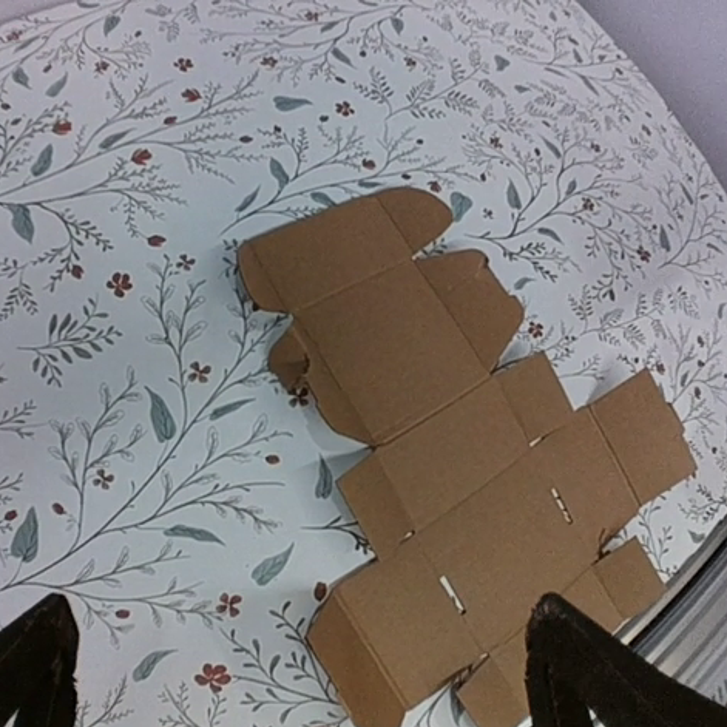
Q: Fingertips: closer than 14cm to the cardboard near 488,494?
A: No
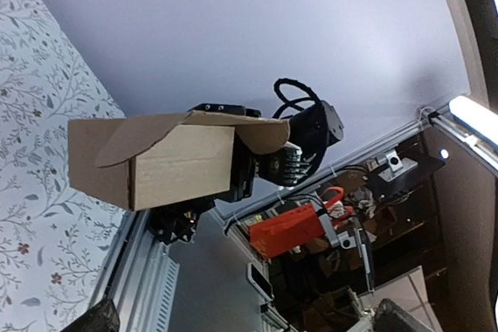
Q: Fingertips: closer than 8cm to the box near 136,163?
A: No
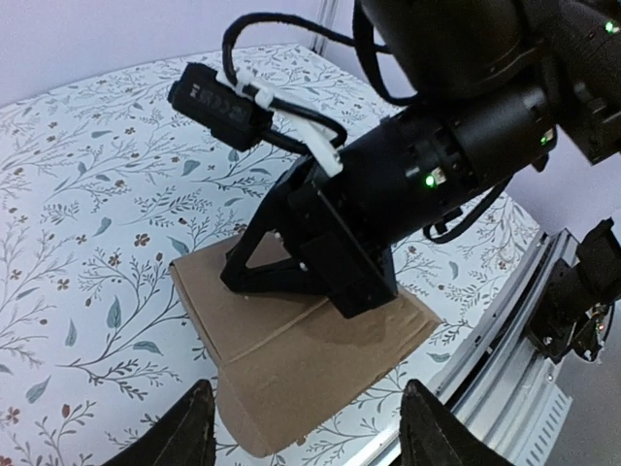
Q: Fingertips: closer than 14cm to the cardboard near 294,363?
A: Yes
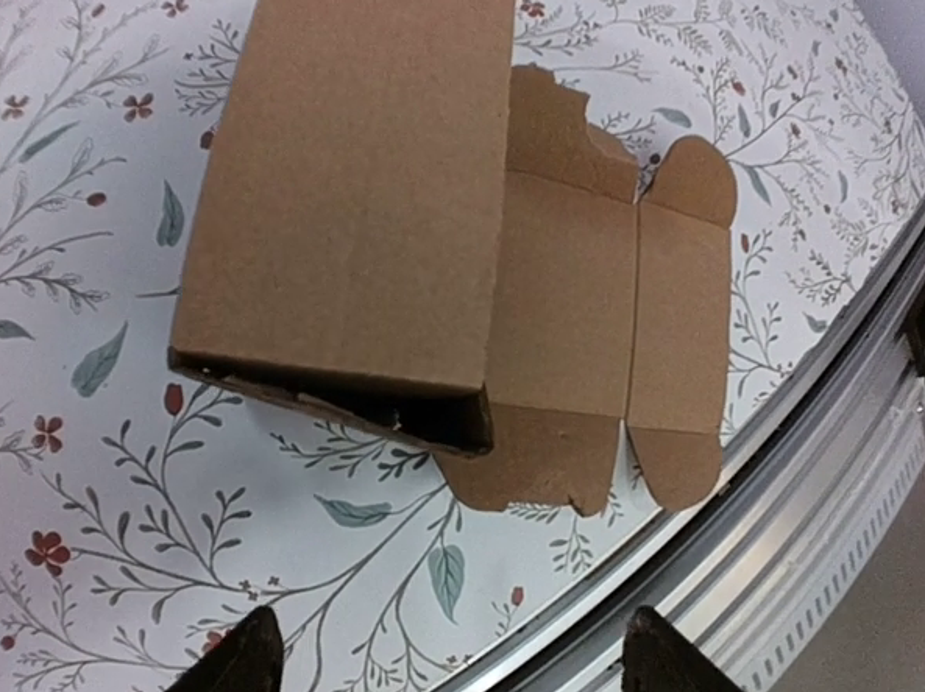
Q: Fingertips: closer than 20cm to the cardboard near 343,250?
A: Yes
